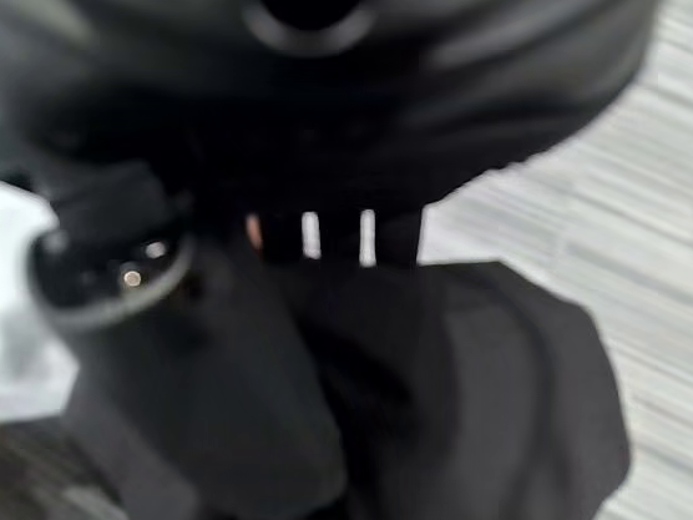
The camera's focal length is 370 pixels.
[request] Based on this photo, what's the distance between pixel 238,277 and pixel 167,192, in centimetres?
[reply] 1.8 cm
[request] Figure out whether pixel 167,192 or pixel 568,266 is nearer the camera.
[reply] pixel 167,192
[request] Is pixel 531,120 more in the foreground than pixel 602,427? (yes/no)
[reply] yes
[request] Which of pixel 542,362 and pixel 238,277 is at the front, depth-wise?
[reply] pixel 238,277
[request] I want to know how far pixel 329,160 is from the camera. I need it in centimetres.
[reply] 6.3 cm
